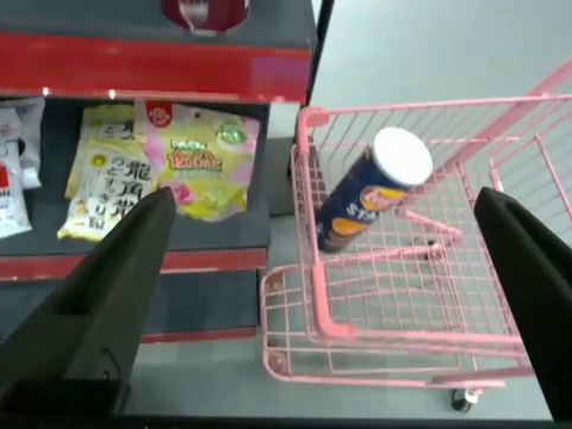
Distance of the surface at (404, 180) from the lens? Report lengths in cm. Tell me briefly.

Seen from the camera, the surface at (404, 180) lies at a depth of 39.6cm.

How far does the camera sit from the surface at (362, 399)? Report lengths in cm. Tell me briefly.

From where the picture was taken, the surface at (362, 399) is about 105.7cm away.

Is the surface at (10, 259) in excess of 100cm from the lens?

no

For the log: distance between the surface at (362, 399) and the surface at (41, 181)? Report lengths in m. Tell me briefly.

The Euclidean distance from the surface at (362, 399) to the surface at (41, 181) measures 0.919m.

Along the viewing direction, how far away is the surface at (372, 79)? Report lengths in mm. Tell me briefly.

From the lens, the surface at (372, 79) is about 1659mm away.

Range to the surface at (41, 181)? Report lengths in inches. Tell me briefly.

The camera sees the surface at (41, 181) at a depth of 26.2in.

